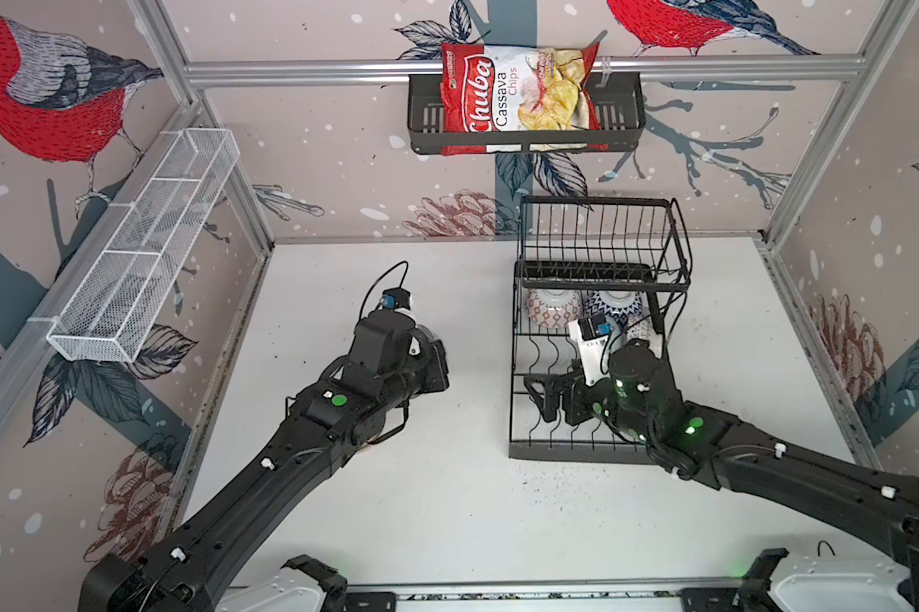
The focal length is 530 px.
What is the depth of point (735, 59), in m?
0.948
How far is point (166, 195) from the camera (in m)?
0.868
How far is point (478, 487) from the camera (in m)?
0.870
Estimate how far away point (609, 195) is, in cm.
119.5
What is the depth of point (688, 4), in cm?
89.6
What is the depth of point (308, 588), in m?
0.623
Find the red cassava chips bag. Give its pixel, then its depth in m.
(484, 89), 0.883 m
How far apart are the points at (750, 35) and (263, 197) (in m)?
1.018
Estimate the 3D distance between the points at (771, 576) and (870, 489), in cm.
24.7
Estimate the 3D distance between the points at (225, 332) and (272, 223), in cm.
27.4
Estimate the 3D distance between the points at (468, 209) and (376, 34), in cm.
42.6
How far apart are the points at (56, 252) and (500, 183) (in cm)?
77.6
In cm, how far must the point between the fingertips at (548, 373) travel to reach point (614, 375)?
20.6
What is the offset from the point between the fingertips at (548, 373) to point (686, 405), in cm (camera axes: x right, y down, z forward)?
15.1, 1.2, -16.5
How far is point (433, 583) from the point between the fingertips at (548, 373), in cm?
35.0
